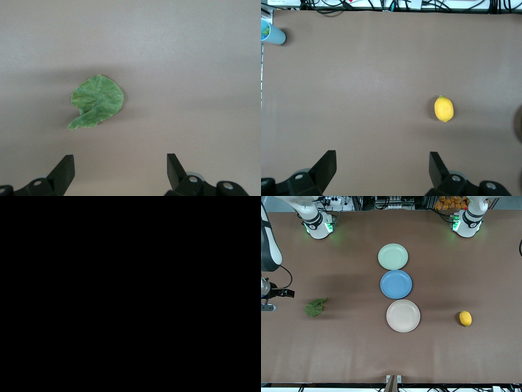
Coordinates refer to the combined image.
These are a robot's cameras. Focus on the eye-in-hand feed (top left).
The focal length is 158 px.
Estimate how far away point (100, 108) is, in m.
0.371
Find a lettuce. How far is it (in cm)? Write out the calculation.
Position in the image: (97, 101)
Endpoints: (79, 85), (102, 120)
Span in pixels = √((102 − 79)² + (120 − 85)²) = 42 px
Physical span ≈ 9.7 cm
Depth = focal length × physical span ÷ span in pixels = 158 × 9.7 ÷ 42 = 36.5 cm
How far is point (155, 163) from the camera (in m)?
0.419
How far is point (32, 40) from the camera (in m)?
0.328
